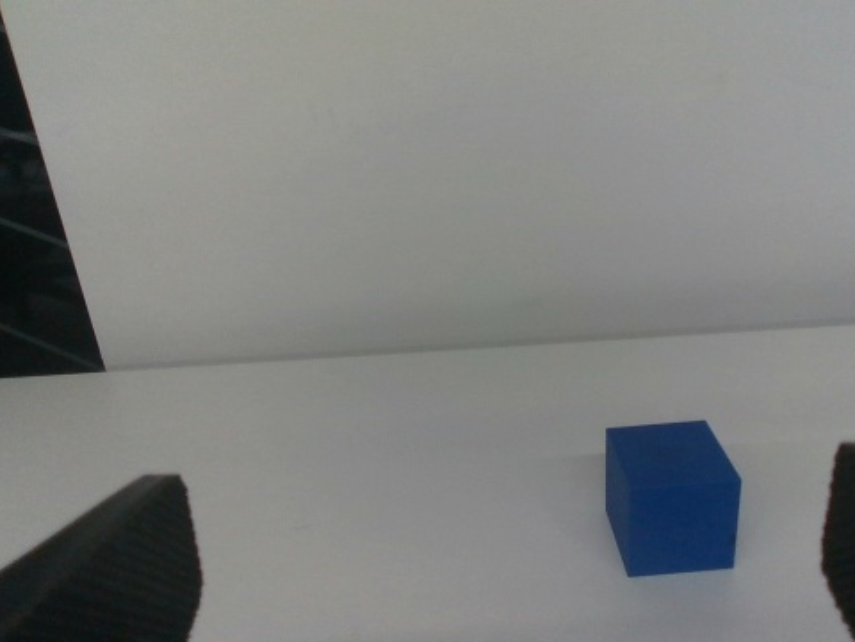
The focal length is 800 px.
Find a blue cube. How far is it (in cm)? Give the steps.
Pixel: (674, 484)
Edge pixels: (667, 425), (679, 571)
Apparent span = √((679 - 667)² + (571 - 425)²) = 146 px
Actual span ≈ 6.7 cm
Distance = focal length × actual span / apparent span = 800 × 6.7 / 146 = 36.7 cm
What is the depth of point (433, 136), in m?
0.573
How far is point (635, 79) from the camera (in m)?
0.563
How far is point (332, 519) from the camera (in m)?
0.426
